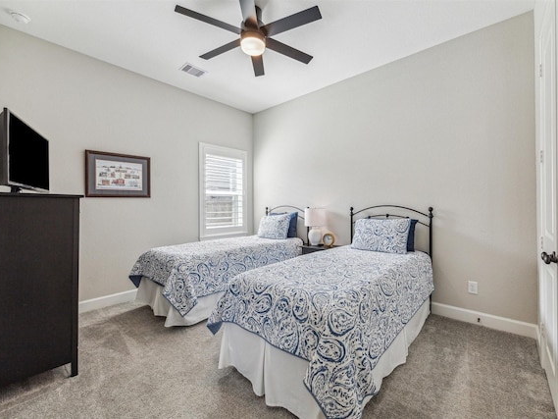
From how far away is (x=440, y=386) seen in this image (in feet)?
5.65

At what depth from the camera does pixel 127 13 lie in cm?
247

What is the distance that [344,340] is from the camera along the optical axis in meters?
1.34

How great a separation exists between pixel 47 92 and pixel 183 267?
2.35m

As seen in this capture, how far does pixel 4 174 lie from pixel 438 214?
360cm

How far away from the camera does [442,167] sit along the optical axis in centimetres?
280

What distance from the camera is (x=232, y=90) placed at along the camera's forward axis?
4.07 m

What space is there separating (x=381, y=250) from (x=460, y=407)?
146 cm

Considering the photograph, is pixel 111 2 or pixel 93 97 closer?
pixel 111 2

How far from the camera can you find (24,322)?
1788 millimetres

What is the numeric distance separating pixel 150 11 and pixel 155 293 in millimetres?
2718

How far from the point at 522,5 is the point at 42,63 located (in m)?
4.61

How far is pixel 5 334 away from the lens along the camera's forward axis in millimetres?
1720

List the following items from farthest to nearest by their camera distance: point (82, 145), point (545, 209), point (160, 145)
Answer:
1. point (160, 145)
2. point (82, 145)
3. point (545, 209)

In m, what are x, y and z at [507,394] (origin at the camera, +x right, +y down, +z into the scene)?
(1.43, 1.16, 1.62)

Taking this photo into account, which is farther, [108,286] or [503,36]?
[108,286]

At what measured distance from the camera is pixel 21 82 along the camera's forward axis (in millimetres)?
2805

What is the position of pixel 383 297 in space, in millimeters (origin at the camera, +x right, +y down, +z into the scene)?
(718, 600, 1804)

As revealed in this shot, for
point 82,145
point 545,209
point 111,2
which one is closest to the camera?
point 545,209

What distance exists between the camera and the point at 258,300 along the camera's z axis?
1764 millimetres

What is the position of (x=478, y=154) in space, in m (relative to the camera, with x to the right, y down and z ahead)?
(1.97, -0.54, 2.57)

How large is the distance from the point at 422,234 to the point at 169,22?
334 centimetres

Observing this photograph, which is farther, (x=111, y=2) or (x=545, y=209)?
(x=111, y=2)
